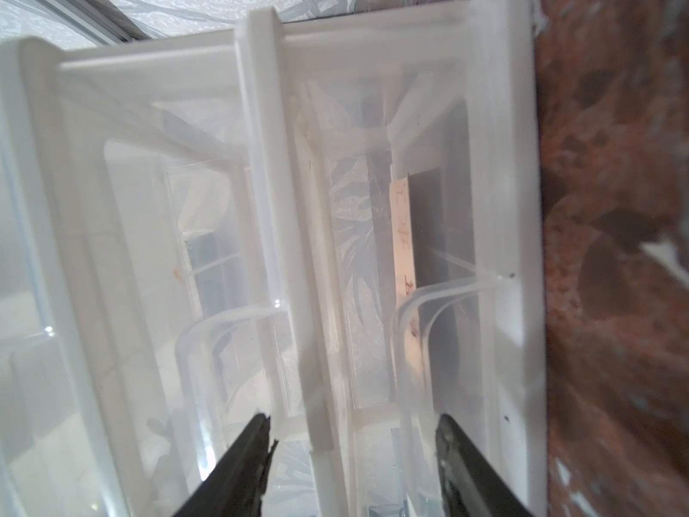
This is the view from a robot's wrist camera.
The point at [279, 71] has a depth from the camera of 0.074 m.
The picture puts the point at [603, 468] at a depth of 0.069 m.
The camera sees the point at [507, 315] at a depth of 0.090 m.
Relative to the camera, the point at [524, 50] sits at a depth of 0.076 m.
